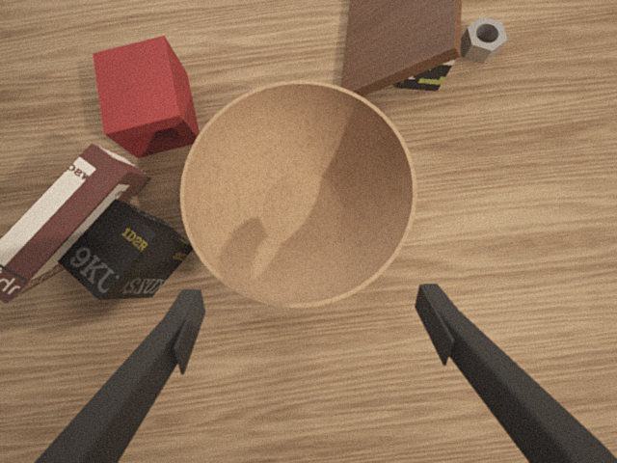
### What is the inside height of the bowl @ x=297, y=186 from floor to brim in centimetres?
6

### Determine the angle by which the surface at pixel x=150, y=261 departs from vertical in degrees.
0

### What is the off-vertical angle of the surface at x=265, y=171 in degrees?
54

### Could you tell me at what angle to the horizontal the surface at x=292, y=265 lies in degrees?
39

